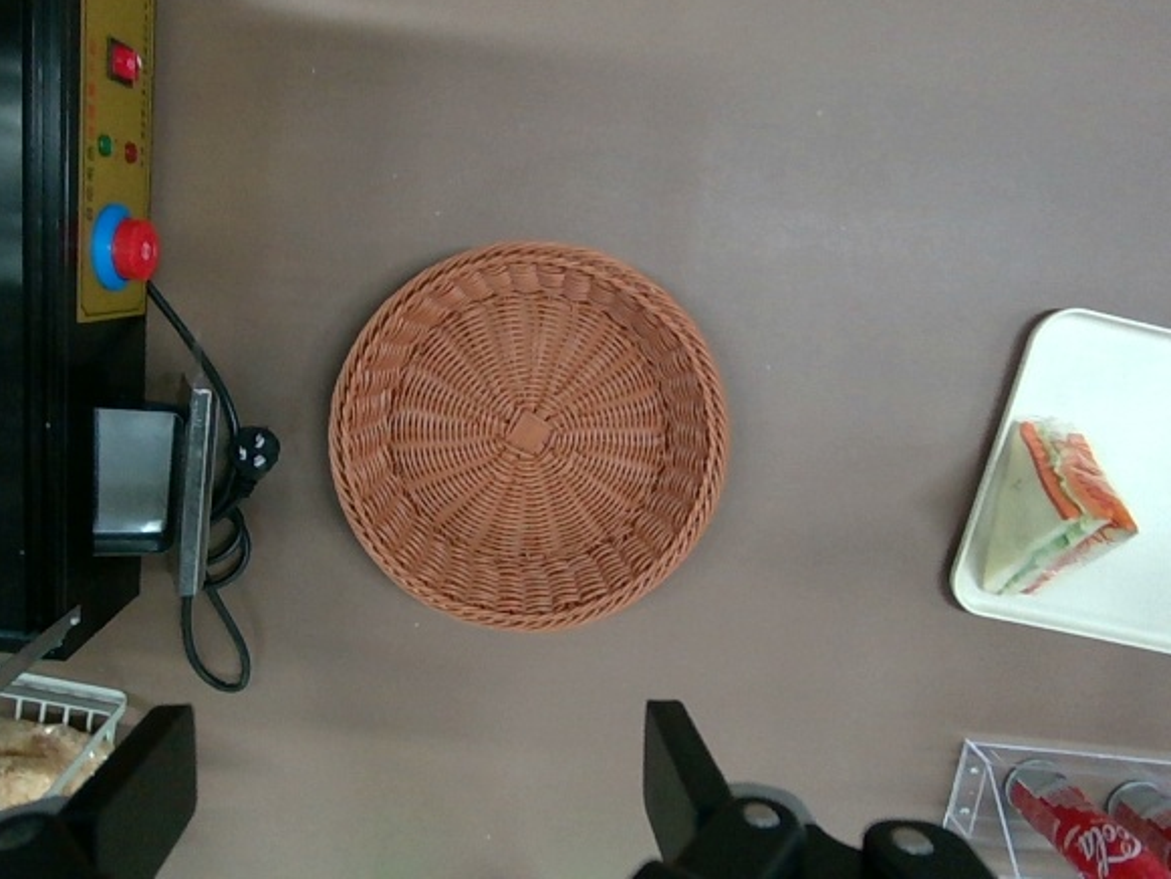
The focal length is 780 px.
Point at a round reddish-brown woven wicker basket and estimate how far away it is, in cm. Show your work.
Location: (529, 424)
Opposite edges: (331, 436), (726, 436)
Size in the image = 726 - 331 = 395 px
Real size ≈ 28.9 cm
Distance = focal length * real size / size in the image = 780 * 28.9 / 395 = 57.1 cm
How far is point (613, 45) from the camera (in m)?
0.571
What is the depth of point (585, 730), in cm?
66.6
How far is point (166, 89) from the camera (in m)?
0.564
